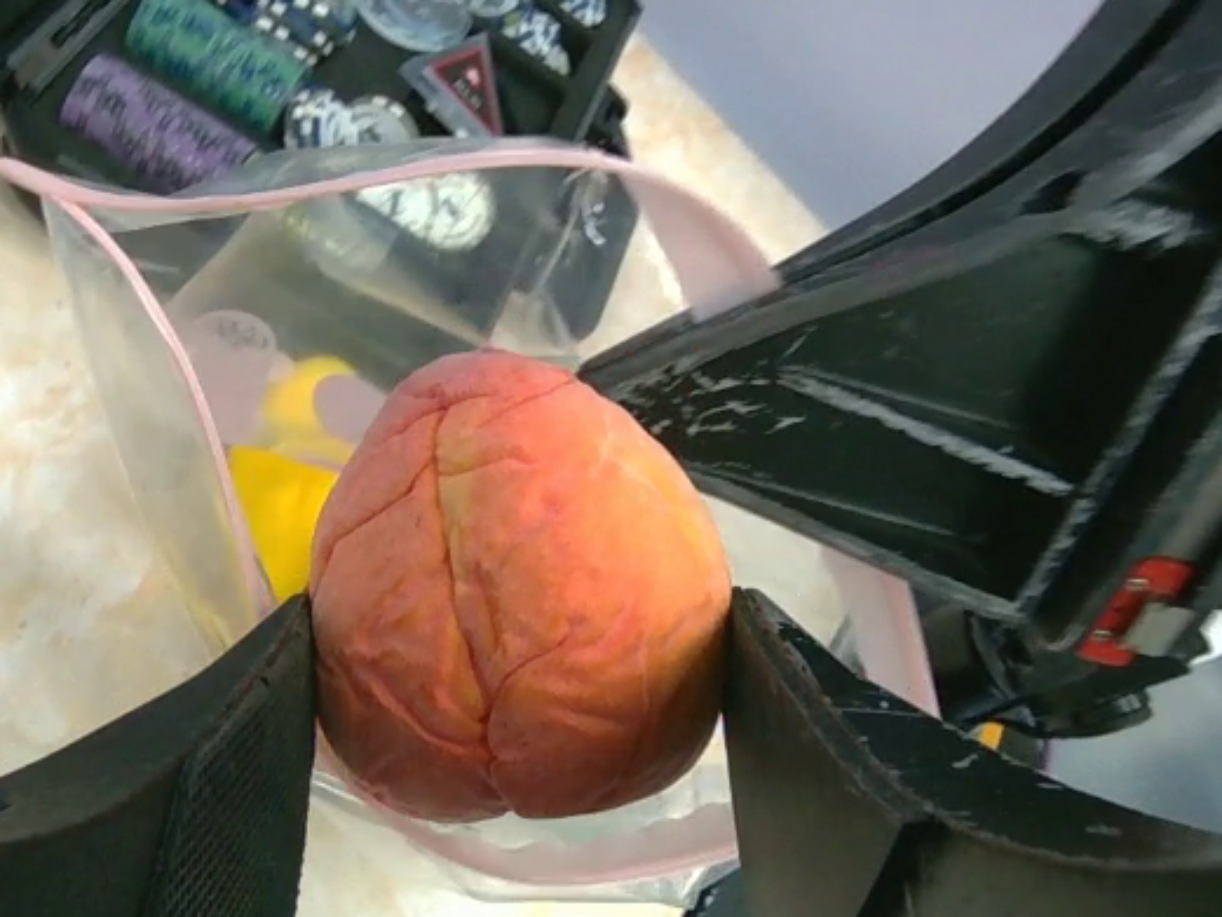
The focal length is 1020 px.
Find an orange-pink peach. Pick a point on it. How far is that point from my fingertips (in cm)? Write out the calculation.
Where the fingertips would meet: at (530, 615), depth ≈ 14.9 cm
Orange-pink peach: at (517, 542), depth ≈ 12.4 cm
Forward = object depth - fingertip depth = 12.4 - 14.9 = -2.5 cm
Right of the fingertips ≈ -0.2 cm
Down from the fingertips ≈ -1.2 cm
Straight-line distance = √(forward² + right² + down²) = √((-2.5)² + (-0.2)² + (-1.2)²) = 2.8 cm
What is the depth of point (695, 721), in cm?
13.1
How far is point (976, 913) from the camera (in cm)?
6.1
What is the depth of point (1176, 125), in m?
0.128
